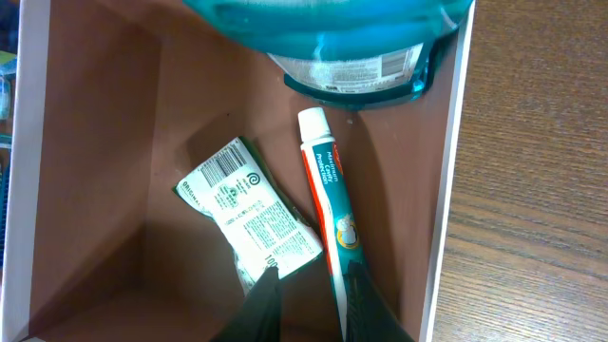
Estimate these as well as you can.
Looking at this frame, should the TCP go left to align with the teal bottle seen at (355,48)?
Nope.
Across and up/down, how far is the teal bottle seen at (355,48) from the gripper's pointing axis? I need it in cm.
Right 1.6 centimeters; up 6.6 centimeters.
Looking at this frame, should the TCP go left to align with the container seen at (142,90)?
Yep.
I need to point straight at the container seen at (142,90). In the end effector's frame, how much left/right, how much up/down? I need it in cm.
Left 11.2 centimeters; up 3.2 centimeters.
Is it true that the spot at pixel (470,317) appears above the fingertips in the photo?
Nope.
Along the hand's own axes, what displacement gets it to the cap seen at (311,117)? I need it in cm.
Right 0.5 centimeters; up 2.2 centimeters; forward 11.3 centimeters.
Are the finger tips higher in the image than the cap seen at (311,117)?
Nope.
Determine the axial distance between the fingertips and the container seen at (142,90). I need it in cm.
14.6 centimeters.
